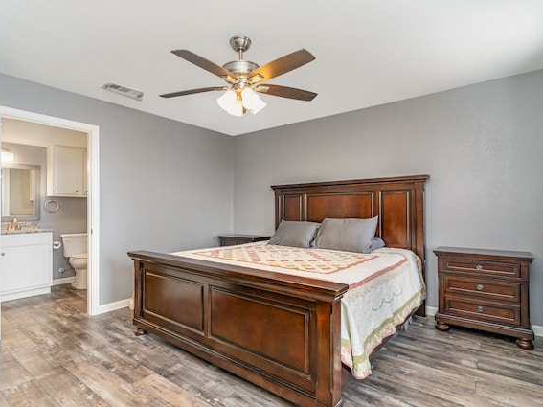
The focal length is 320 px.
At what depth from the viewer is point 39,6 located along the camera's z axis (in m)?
2.07

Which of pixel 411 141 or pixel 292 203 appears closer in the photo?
pixel 411 141

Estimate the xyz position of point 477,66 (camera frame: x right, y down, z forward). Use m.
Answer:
(1.92, -1.28, 2.95)

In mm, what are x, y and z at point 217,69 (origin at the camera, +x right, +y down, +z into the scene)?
(-359, -897, 2122)

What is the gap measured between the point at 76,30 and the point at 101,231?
221 cm

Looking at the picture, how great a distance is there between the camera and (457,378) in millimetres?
2283

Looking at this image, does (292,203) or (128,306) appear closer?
(128,306)

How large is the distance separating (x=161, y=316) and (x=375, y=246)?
2363 millimetres

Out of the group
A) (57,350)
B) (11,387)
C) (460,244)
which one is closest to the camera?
(11,387)

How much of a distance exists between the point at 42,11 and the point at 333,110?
3149mm

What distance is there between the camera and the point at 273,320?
2.05 m

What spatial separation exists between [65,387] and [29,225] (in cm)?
382

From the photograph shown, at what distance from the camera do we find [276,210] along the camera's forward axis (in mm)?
4867

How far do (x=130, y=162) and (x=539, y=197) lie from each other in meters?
4.52

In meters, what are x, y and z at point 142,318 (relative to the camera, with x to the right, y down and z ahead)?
(-1.24, 1.10, 3.05)

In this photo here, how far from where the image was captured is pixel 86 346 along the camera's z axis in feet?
9.22

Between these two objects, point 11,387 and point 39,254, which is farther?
point 39,254

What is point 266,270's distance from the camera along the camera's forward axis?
7.48ft

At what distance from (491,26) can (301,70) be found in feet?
4.86

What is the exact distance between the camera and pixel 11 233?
4380 millimetres

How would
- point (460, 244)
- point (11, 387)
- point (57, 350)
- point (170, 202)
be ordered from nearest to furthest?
point (11, 387)
point (57, 350)
point (460, 244)
point (170, 202)

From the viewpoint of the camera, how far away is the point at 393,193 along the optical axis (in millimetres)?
3773

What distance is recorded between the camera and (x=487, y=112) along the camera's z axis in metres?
3.30
